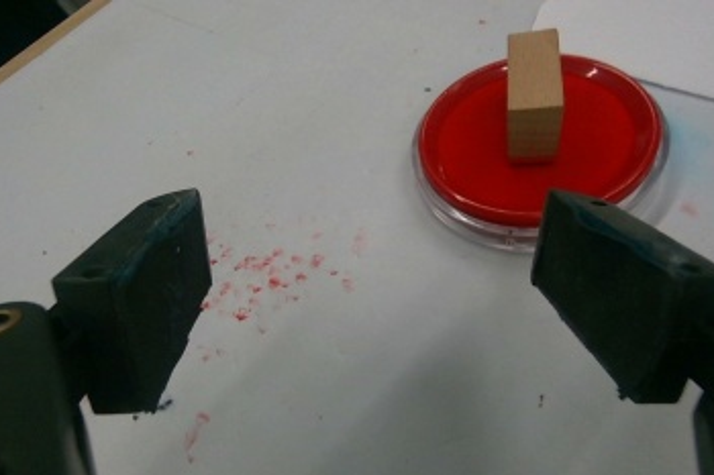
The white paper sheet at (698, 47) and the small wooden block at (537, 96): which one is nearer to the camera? It's the small wooden block.
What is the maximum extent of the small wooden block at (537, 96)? About 0.041 m, I think.
